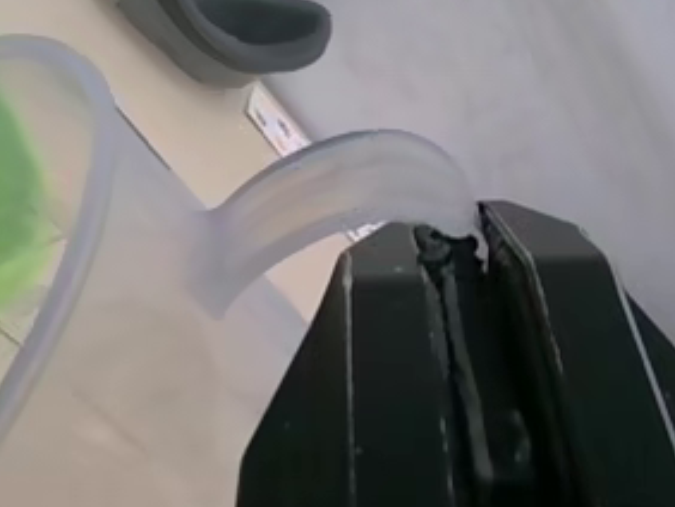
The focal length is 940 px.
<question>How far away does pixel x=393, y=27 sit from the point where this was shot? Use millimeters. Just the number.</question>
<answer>701</answer>
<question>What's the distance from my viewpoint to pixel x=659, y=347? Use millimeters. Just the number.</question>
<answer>67</answer>
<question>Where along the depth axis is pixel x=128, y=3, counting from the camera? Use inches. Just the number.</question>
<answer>21.6</answer>
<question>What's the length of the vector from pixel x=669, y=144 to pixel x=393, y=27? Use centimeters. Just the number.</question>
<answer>24.4</answer>
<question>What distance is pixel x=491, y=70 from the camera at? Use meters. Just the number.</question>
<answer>0.720</answer>
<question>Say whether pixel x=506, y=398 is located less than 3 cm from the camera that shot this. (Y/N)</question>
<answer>N</answer>
